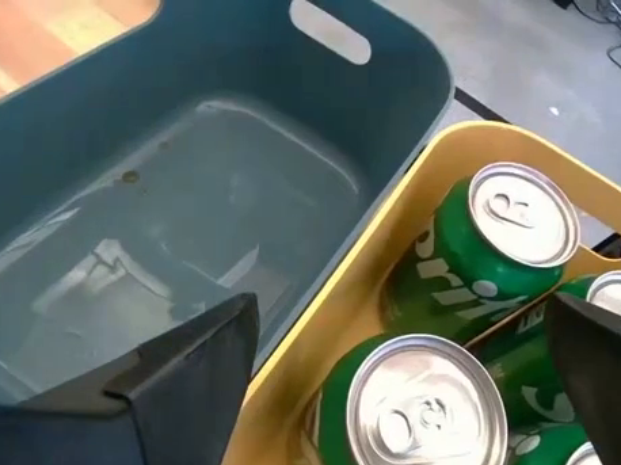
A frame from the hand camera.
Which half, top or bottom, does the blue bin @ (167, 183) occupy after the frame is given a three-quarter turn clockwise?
Bottom
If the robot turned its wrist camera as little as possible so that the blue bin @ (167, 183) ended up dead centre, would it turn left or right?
Left
